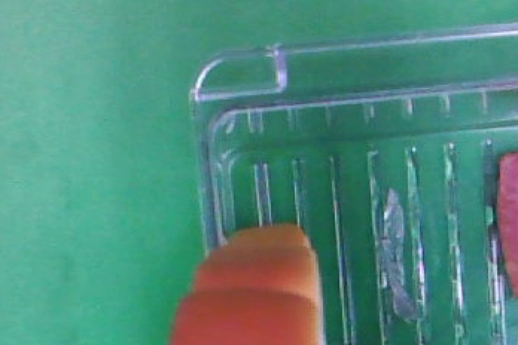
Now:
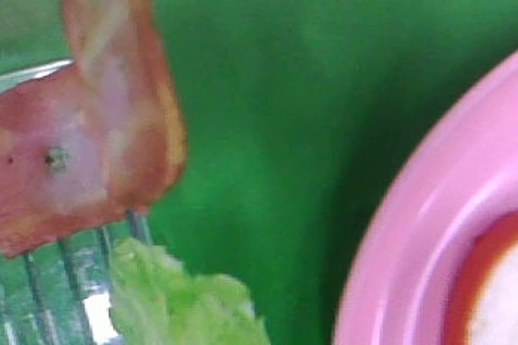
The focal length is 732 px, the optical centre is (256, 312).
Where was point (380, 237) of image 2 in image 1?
out of view
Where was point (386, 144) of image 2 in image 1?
out of view
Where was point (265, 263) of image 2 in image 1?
out of view
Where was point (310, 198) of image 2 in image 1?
out of view
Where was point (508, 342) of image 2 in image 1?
out of view
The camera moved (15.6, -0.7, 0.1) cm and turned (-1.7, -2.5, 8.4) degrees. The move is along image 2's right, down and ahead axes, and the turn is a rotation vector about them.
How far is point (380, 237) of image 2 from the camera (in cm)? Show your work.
In image 1: out of view, so can't triangulate
Depth by eye ~ 19.0 cm
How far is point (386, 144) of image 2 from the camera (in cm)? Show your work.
In image 1: out of view, so can't triangulate
Depth by eye ~ 21.4 cm
